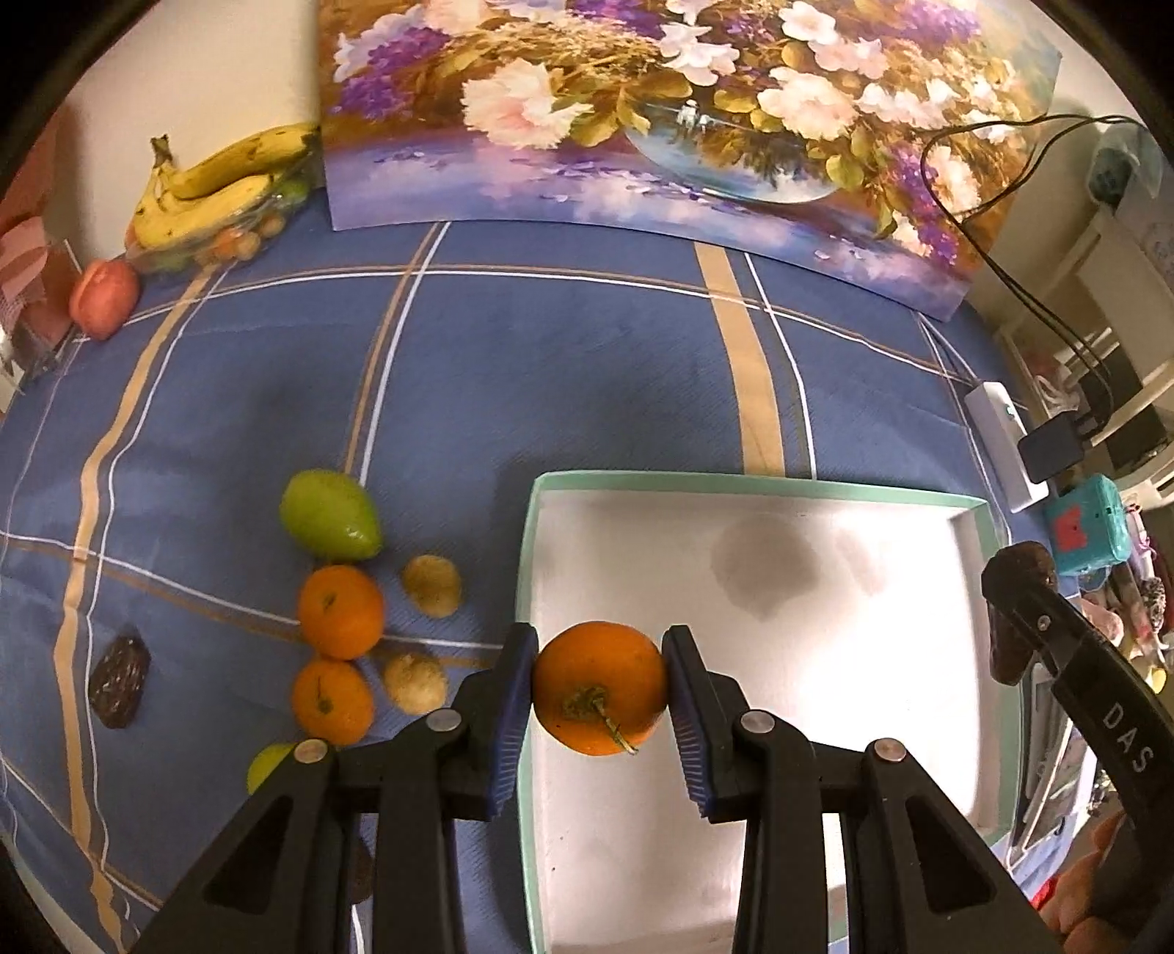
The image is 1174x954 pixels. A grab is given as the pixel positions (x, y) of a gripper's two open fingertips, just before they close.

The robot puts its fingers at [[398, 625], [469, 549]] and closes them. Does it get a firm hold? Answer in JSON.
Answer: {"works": true}

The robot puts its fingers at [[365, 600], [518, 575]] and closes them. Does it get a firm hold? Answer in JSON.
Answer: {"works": false, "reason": "blocked"}

